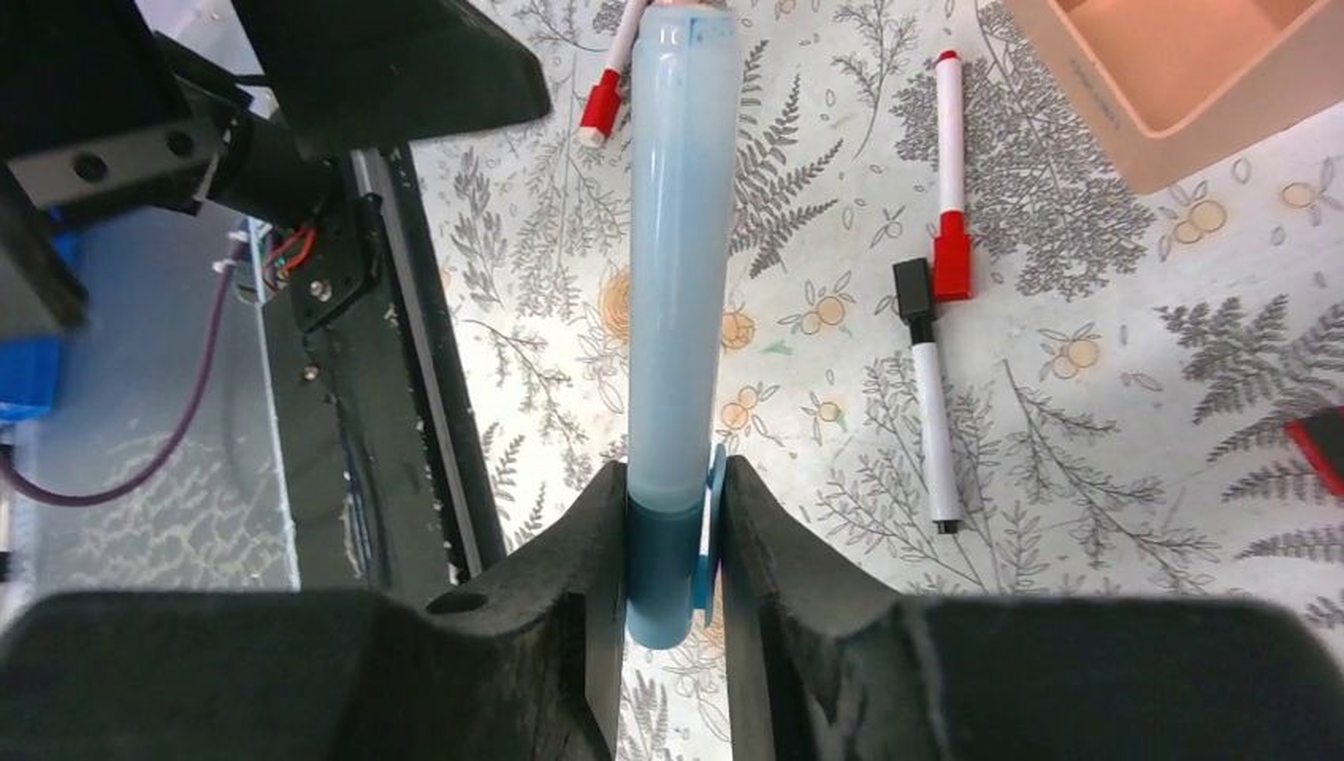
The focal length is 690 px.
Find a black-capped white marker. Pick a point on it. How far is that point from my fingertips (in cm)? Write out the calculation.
Where the fingertips would meet: pixel (674, 473), depth: about 14.9 cm
Black-capped white marker: pixel (912, 270), depth: about 26.4 cm
Forward = object depth - fingertip depth = 26.4 - 14.9 = 11.5 cm
Right of the fingertips: about 9.1 cm
Down from the fingertips: about -6.4 cm
Total distance = sqrt(forward^2 + right^2 + down^2) = sqrt(11.5^2 + 9.1^2 + (-6.4)^2) = 16.0 cm
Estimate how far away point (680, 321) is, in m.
0.102
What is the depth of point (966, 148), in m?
0.275
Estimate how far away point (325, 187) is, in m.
0.456
